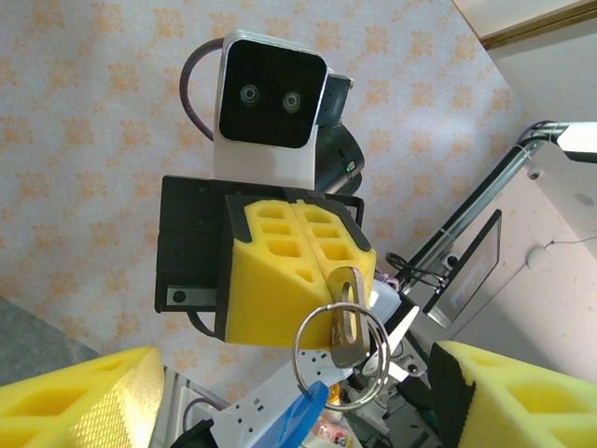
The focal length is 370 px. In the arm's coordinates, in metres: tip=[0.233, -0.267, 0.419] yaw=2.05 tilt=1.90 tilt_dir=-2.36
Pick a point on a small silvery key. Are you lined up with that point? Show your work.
Small silvery key: at (341, 308)
Spot straight below the gripper: (298, 360)
Error right in the picture ≈ 0.001 m
Error up in the picture ≈ 0.004 m
Picture right, in the arm's axes = (cos(yaw), sin(yaw)) = (cos(2.05), sin(2.05)) = (-0.461, 0.887)
Picture up, in the arm's axes = (-sin(yaw), cos(yaw)) = (-0.887, -0.461)
Move = error right × picture right + error up × picture up = 0.001 × (-0.461, 0.887) + 0.004 × (-0.887, -0.461) = (-0.004, -0.001) m
Goal = tip + move = (0.233, -0.267) + (-0.004, -0.001) = (0.229, -0.268) m
Distance to move = √((-0.004)² + (-0.001)²) = 0.004 m
Lined up (within 0.02 m)? 0.004 < 0.02, so yes
